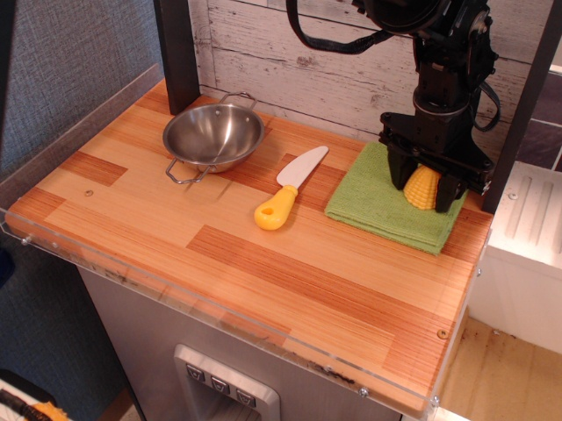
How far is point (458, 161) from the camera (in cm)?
41.1
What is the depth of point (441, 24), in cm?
30.8
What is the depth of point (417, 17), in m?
0.274
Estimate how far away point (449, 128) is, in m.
0.397
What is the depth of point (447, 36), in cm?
31.6
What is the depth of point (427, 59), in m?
0.368
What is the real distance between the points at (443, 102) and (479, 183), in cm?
7.8
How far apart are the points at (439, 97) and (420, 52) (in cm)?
3.5
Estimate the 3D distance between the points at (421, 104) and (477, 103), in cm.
5.6
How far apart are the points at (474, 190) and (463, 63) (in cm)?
11.0
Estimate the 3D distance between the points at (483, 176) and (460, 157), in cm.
2.3
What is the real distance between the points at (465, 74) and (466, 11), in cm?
6.2
